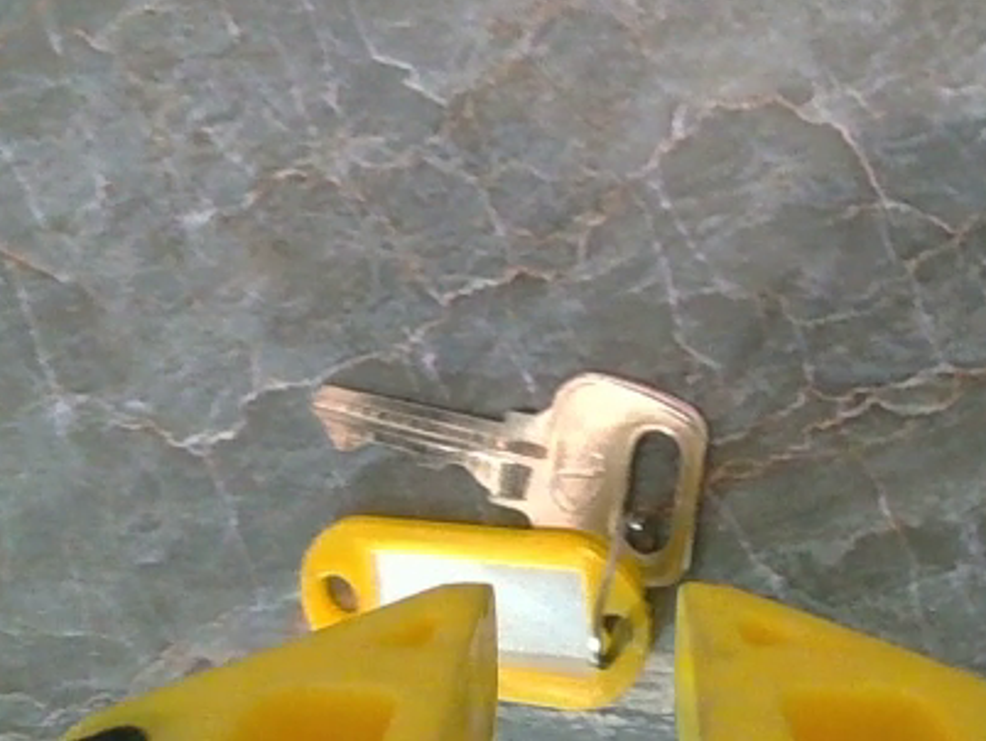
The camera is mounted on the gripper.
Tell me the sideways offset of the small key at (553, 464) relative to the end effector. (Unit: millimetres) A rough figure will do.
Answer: left 4 millimeters
